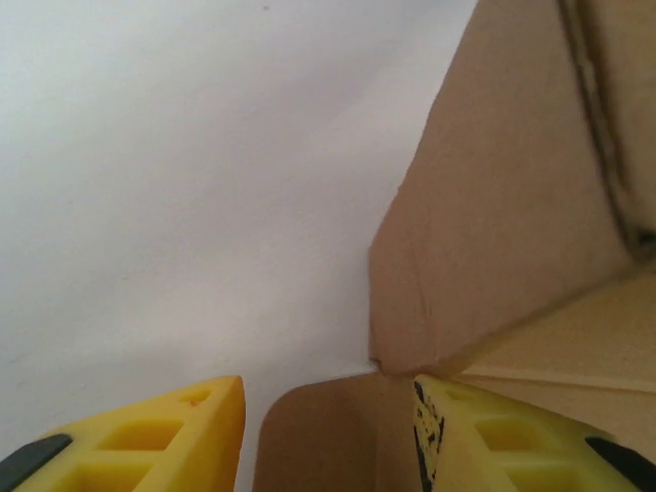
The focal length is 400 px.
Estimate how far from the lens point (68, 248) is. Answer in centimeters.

~12.6cm

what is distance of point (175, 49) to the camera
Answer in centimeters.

~15.9cm

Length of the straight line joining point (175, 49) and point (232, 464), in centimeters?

~15.1cm

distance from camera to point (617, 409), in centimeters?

~12.0cm

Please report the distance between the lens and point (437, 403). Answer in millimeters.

~74mm

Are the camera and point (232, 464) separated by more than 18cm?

No

